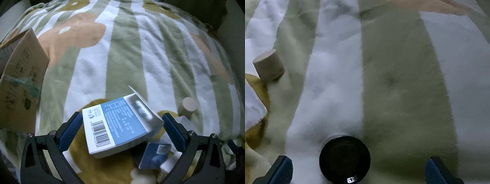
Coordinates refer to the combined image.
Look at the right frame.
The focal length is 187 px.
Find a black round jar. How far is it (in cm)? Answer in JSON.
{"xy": [344, 160], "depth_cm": 12.3}
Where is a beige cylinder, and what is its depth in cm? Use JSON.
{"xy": [268, 66], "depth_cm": 19.0}
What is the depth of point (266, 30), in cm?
25.2
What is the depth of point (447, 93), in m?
0.136
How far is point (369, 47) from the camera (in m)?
0.192
